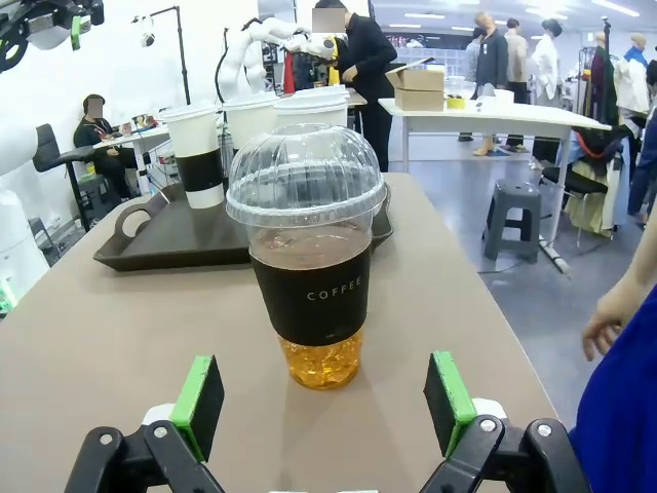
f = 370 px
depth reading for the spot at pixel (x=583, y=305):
1.6 m.
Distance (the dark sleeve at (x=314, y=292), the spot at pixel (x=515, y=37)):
4.7 m.
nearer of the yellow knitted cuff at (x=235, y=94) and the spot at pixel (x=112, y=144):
Yellow knitted cuff not visible.
